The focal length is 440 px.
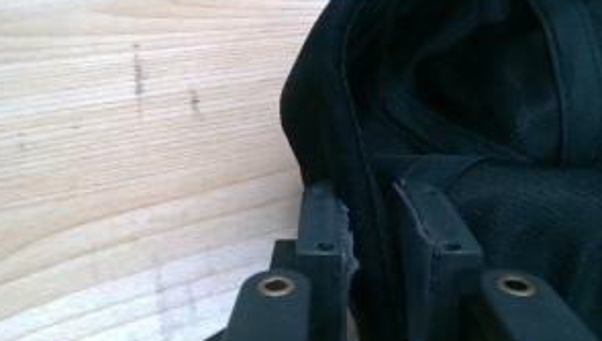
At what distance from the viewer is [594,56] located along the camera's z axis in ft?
0.436

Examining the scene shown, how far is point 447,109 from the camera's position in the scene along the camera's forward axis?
0.498 feet

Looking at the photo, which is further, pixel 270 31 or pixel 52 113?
pixel 270 31

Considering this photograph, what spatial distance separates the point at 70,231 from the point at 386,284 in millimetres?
111

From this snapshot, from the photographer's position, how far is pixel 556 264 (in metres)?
0.099

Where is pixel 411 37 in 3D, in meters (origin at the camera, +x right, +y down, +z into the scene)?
(0.038, -0.045, 0.151)

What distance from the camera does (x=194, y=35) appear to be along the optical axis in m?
0.200

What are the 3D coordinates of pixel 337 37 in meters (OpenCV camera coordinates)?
(0.008, -0.028, 0.094)

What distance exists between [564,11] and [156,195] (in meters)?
0.152

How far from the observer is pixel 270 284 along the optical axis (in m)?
0.073

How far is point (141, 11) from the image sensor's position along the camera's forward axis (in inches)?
8.20

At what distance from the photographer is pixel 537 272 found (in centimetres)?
10.0

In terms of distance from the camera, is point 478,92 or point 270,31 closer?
point 478,92

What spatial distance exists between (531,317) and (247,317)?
4.1 cm

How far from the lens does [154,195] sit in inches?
6.16

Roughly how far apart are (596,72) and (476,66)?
1.42 inches

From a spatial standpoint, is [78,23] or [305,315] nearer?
[305,315]
